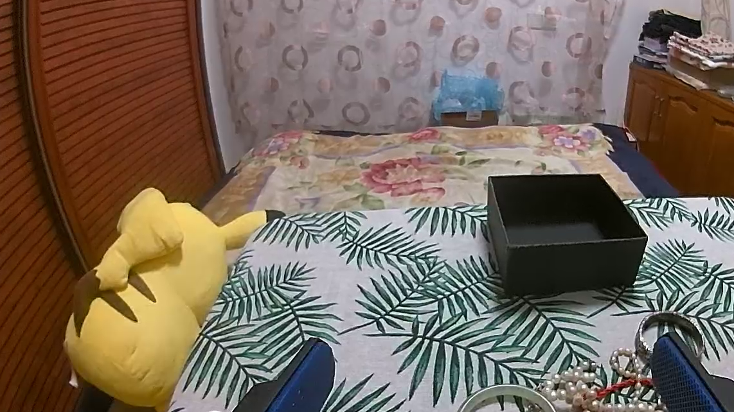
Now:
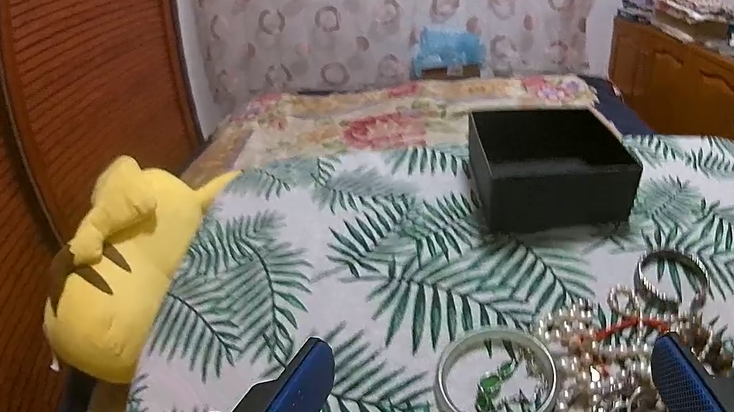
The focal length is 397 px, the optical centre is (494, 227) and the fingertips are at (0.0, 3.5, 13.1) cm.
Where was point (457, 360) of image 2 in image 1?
out of view
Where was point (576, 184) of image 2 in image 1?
[586, 251]
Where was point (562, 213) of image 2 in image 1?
[572, 278]
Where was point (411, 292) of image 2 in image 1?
[433, 349]
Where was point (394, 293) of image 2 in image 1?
[417, 349]
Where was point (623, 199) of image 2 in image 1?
[629, 267]
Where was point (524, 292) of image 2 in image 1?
[534, 353]
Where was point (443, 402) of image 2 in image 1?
out of view
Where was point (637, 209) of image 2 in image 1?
[642, 274]
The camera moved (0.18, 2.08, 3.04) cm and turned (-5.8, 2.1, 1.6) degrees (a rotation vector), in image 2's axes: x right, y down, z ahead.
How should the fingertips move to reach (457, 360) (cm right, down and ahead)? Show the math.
Same point in image 1: out of view, so can't triangulate
Depth: about 23.1 cm
Right of the camera: about -2.2 cm
Down from the camera: about 8.1 cm
Offset = (right, down, depth) - fingertips = (-2.2, 8.1, 23.1) - (0.0, 3.5, 13.1) = (-2.2, 4.6, 10.0) cm
Between the fingers? no
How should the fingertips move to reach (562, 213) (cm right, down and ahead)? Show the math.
Same point in image 1: (572, 278)
Lens distortion: too large to triangulate
Depth: about 32.0 cm
Right of the camera = (x - centre x) * depth / focal length = (562 - 494) * 32.0 / 397 = 5.5 cm
Down from the camera = (y - centre y) * depth / focal length = (213 - 227) * 32.0 / 397 = -1.1 cm
Offset = (right, down, depth) - fingertips = (5.5, -1.1, 32.0) - (0.0, 3.5, 13.1) = (5.5, -4.6, 18.9) cm
Between the fingers? no
